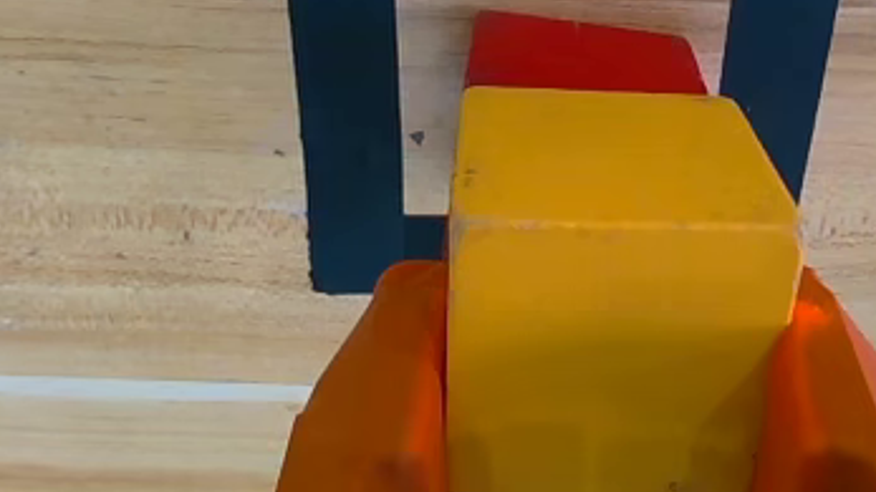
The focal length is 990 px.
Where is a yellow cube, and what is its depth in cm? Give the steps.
Pixel: (627, 248)
Endpoints: (451, 290), (791, 299)
Size in pixels = √((791 - 451)² + (299 - 290)²) = 340 px
Actual size ≈ 4.0 cm
Depth = focal length · actual size / size in pixels = 990 · 4.0 / 340 = 11.6 cm
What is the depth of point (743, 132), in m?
0.135
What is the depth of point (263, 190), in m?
0.203
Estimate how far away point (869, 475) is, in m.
0.100
